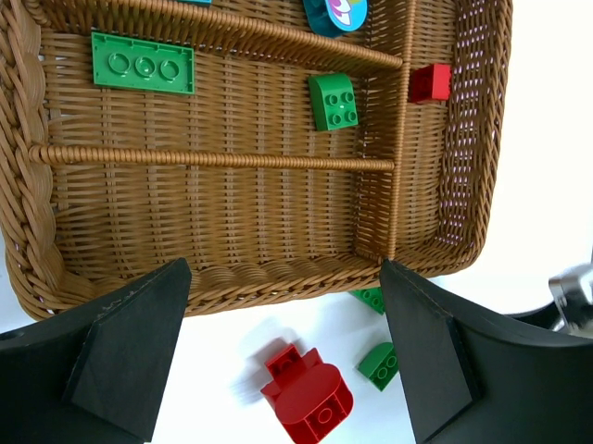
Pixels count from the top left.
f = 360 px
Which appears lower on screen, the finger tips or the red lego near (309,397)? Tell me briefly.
In the camera image, the red lego near (309,397) appears lower than the finger tips.
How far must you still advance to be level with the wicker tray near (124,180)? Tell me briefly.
Approximately 10.8 cm.
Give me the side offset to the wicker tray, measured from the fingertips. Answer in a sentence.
That's 11.8 cm to the left.
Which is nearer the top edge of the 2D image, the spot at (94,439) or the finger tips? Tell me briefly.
The finger tips are closer to the top edge than the spot at (94,439).
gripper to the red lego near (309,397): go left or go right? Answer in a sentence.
It's right for the red lego near (309,397).
